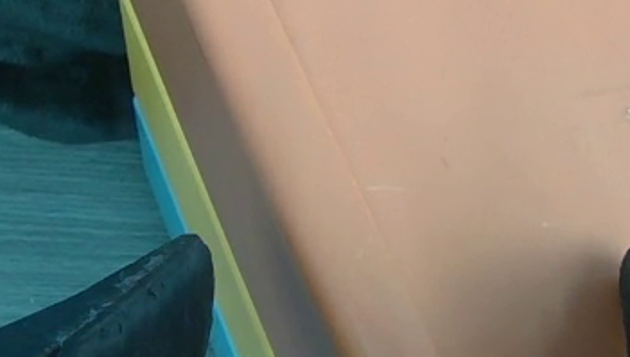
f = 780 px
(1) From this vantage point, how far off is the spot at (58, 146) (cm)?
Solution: 37.1 centimetres.
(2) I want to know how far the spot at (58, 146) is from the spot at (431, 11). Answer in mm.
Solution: 254 millimetres.
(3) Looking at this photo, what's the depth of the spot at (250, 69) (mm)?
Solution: 146 millimetres.
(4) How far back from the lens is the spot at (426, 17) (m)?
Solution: 0.158 metres.
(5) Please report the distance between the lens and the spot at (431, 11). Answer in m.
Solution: 0.159 metres.
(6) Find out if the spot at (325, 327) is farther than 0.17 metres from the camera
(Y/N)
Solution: N.
